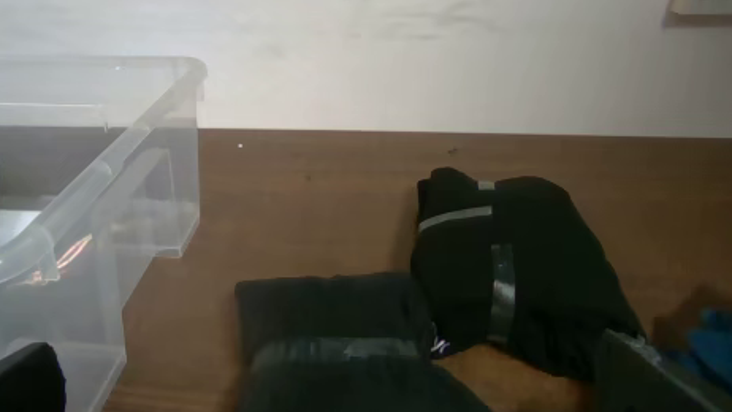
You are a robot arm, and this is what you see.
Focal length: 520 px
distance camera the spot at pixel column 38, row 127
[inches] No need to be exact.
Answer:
Approximately 16 inches
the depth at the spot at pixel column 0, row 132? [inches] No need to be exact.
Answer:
Approximately 16 inches
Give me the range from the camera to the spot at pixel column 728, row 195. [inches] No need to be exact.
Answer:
Approximately 21 inches
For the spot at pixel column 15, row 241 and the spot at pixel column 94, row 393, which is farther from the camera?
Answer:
The spot at pixel column 94, row 393
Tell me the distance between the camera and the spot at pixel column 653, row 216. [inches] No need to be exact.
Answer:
Approximately 19 inches
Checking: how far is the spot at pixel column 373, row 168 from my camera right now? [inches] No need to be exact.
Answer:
Approximately 21 inches
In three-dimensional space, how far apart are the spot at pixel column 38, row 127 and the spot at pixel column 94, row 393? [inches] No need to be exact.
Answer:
Approximately 10 inches
